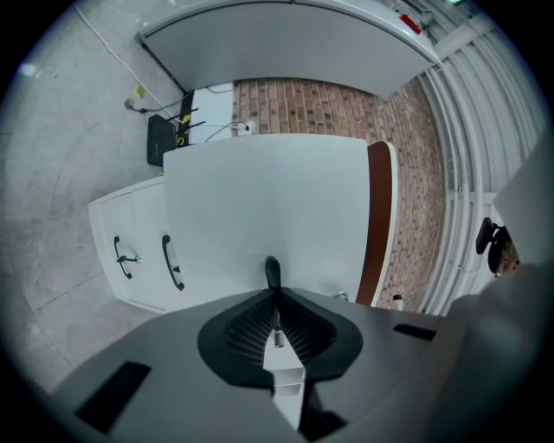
- Range to the spot at pixel (396, 233), in m?
- roughly 0.859 metres
- What's the camera's distance to the spot at pixel (381, 118), in m?
- roughly 0.716 metres
- For this image, determine the depth of the spot at pixel (296, 113). Answer in m.
- roughly 0.701 metres
- Can you tell how far the spot at pixel (350, 112) is from the camera, in m?
- roughly 0.706 metres
- What is the distance between the spot at pixel (296, 113) and the spot at pixel (317, 303), measured point to point, in m?
- roughly 0.981 metres
